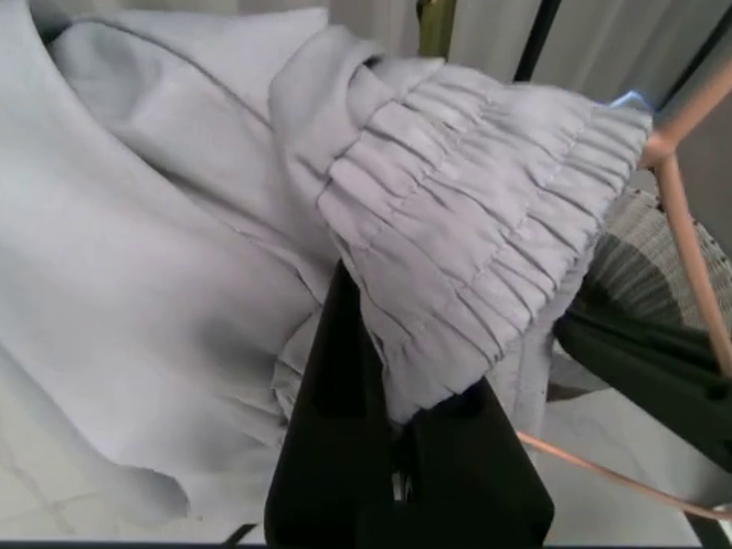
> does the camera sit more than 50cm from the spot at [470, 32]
Yes
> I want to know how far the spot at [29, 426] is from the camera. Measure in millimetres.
Estimated at 1133mm.
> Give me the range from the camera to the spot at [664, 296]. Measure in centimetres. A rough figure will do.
Maybe 107cm.
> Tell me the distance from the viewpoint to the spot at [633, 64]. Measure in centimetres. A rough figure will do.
That's 165cm.
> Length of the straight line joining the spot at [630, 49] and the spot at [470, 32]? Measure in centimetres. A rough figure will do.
It's about 60cm.
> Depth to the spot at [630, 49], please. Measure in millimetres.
Roughly 1586mm from the viewpoint.
